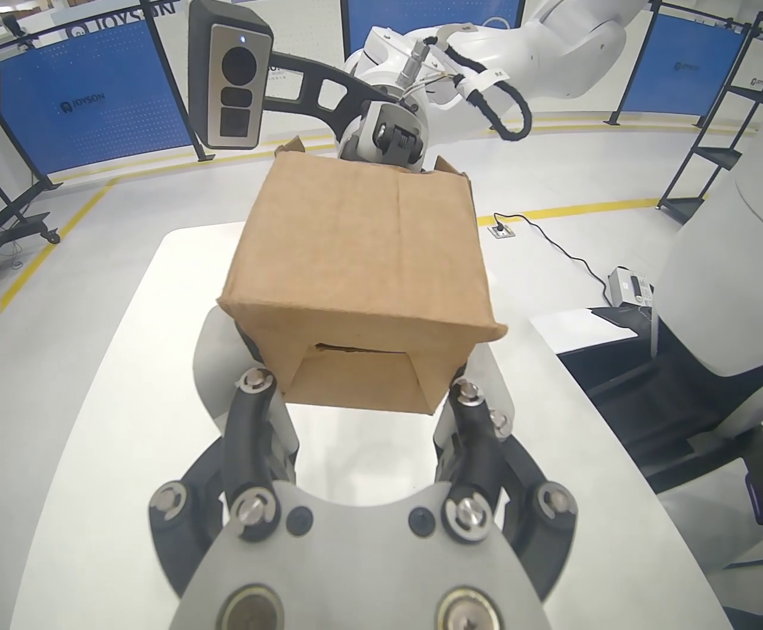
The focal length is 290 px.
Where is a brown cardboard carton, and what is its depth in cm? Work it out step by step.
Pixel: (356, 283)
Opposite edges: (232, 261), (489, 298)
Span in the image = √((489 − 232)² + (298 − 261)²) = 260 px
Real span ≈ 7.6 cm
Distance = focal length × real span ÷ span in the image = 290 × 7.6 ÷ 260 = 8.5 cm
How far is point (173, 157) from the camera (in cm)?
259.0
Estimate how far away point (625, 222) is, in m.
1.675
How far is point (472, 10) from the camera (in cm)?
212.7
